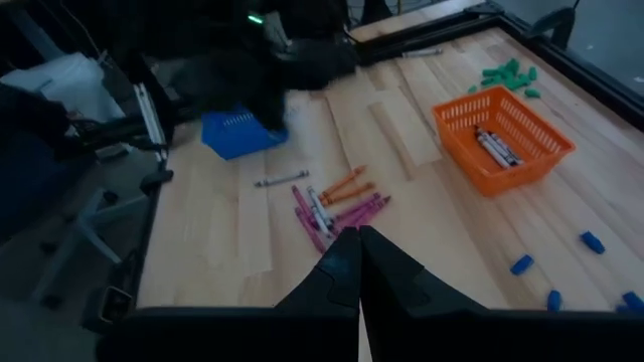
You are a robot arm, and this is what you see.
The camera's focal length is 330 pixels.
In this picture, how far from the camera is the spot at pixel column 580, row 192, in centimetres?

40.1 centimetres

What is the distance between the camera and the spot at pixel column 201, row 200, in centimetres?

54.1 centimetres

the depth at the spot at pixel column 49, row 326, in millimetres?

1442 millimetres

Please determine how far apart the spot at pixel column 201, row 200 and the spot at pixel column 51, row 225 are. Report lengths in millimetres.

1780 millimetres

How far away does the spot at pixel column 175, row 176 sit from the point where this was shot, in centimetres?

59.9 centimetres

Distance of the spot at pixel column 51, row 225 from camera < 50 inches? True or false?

false

